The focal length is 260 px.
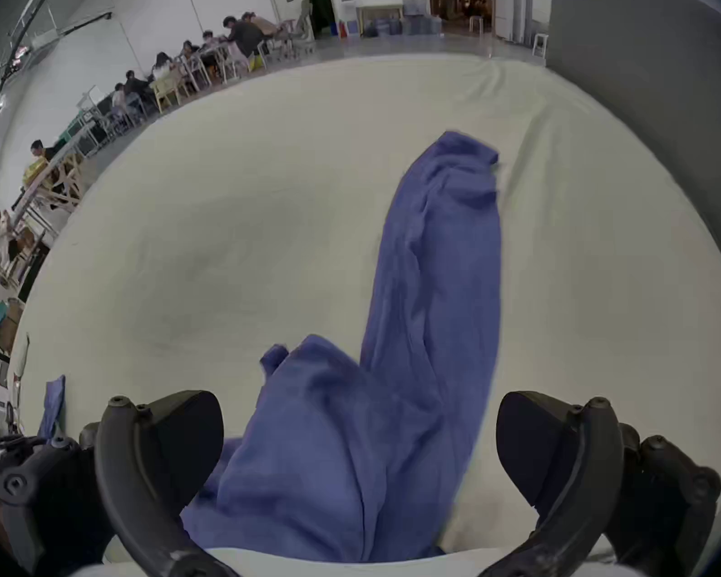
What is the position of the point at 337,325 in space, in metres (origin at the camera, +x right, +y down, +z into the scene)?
(-0.021, 0.032, 0.226)

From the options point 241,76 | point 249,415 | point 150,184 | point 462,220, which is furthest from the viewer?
point 241,76

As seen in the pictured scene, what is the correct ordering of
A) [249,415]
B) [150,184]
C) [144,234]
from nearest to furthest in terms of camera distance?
[249,415] → [144,234] → [150,184]

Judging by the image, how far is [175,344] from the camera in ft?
0.780

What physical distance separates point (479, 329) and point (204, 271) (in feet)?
1.024

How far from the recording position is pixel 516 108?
0.410 m

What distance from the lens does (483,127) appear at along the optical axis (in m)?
0.370

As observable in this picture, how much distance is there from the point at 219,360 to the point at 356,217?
213 mm

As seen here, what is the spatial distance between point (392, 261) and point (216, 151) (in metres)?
0.502

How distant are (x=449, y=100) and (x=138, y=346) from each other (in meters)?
0.711

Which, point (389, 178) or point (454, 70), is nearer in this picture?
point (389, 178)

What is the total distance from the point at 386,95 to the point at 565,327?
0.593m

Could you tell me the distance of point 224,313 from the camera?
24.9 cm

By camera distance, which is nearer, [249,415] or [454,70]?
[249,415]

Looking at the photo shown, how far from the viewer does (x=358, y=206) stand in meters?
0.299

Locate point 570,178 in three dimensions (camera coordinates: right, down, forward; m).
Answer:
(0.323, -0.161, 0.283)

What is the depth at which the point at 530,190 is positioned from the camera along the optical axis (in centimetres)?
27.9

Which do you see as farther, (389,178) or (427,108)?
(427,108)

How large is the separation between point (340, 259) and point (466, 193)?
168 mm

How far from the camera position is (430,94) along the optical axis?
0.473 m

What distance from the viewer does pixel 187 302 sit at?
26.3cm

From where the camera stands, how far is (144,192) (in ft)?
1.496

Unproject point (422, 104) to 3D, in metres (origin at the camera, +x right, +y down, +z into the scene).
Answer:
(0.134, -0.388, 0.444)
